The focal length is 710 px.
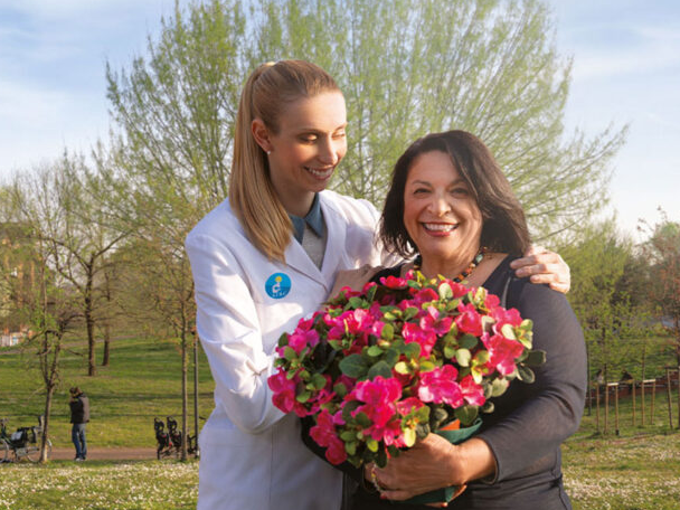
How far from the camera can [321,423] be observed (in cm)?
171

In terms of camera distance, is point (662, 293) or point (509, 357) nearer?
point (509, 357)

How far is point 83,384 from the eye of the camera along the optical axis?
3130cm

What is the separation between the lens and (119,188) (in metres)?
16.2

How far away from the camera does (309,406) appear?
185 centimetres

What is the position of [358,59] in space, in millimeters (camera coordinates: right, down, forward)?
(396, -4115, 14976)

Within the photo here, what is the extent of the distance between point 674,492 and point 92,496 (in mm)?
7814

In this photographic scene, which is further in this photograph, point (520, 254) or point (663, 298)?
point (663, 298)

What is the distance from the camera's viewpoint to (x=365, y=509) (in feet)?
6.94

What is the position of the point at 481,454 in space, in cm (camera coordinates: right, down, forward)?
(35, 49, 173)

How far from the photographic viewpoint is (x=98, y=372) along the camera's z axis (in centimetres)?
3495

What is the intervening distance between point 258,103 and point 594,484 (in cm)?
950

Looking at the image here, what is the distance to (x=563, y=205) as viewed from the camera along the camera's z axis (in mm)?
15490

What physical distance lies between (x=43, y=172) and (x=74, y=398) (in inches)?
686

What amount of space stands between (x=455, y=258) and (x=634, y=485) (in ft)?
30.9

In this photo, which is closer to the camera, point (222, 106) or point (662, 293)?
point (222, 106)

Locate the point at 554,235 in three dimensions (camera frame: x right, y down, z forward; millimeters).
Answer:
(4861, -446, 15823)

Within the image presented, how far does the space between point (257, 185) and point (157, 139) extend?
1388cm

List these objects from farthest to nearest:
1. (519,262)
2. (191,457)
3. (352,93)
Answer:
(191,457) > (352,93) > (519,262)

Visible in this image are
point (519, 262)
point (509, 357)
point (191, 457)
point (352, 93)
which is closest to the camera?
point (509, 357)

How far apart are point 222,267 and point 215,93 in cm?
1315

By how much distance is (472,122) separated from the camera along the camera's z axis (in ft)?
49.8

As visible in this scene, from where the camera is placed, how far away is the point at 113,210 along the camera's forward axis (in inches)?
675
